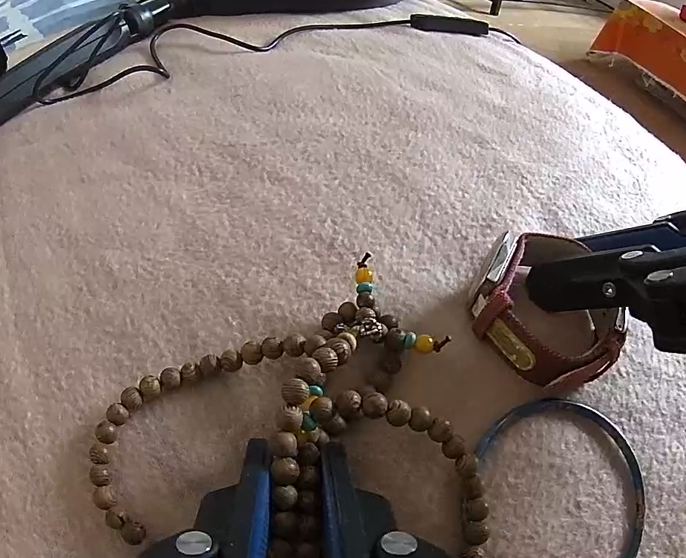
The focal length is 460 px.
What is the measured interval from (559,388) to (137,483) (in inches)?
5.32

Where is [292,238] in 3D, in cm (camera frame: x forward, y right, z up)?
(16.9, -1.8, 1.5)

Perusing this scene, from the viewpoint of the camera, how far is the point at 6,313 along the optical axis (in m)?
0.136

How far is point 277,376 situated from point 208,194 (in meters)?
0.088

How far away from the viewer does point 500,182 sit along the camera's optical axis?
0.676 ft

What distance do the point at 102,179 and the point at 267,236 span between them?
0.087 metres

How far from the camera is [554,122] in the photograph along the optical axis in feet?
0.844

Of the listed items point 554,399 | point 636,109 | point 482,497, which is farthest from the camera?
point 636,109

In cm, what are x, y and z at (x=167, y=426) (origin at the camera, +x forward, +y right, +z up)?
(11.9, -5.0, -4.1)

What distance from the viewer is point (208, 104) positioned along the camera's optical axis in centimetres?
22.7

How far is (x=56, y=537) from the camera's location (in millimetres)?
93

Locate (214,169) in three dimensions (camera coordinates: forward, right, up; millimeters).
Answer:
(192, -55, 49)

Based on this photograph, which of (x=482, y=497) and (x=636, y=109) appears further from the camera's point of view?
(x=636, y=109)

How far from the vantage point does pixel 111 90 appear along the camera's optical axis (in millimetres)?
238

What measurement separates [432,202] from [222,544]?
0.155m

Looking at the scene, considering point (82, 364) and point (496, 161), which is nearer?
point (82, 364)

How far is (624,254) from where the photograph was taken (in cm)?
12.3

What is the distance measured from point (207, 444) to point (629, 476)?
0.139 metres

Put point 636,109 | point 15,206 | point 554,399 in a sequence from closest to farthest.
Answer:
point 554,399, point 15,206, point 636,109

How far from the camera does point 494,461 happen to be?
123 mm

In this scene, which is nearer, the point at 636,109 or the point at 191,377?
the point at 191,377

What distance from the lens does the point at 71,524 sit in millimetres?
96

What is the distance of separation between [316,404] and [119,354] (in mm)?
66
